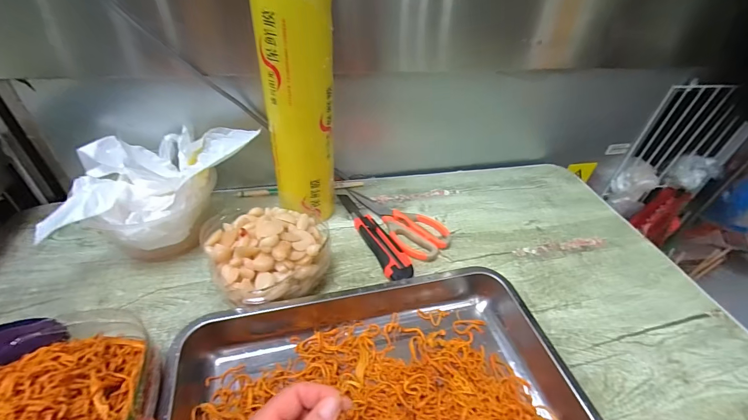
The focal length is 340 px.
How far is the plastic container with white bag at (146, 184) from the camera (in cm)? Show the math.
Edge pixels: (34, 242), (260, 131)
Physical size across the line of sight: about 34.7 cm
Size in the image = sqrt((260 - 34)^2 + (242 - 131)^2) = 252 px
Depth = focal length * physical size / size in the image = 340 * 34.7 / 252 = 46.8 cm
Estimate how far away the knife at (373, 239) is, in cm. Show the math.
Edge pixels: (345, 193), (400, 280)
Physical size across the line of sight: about 16.0 cm
Size in the image = sqrt((400 - 345)^2 + (280 - 193)^2) = 103 px
Depth = focal length * physical size / size in the image = 340 * 16.0 / 103 = 52.8 cm
